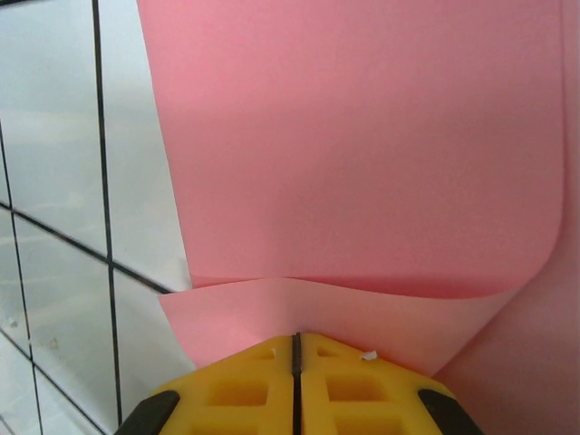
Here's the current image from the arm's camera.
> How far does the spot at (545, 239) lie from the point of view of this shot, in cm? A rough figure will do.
About 6 centimeters.
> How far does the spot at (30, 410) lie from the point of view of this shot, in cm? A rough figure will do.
About 25 centimeters.
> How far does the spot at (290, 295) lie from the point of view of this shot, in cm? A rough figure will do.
About 9 centimeters.
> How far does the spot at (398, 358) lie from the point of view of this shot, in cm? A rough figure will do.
About 8 centimeters.
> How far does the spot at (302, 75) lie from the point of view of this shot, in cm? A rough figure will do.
About 8 centimeters.
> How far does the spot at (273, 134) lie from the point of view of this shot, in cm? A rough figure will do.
About 9 centimeters.
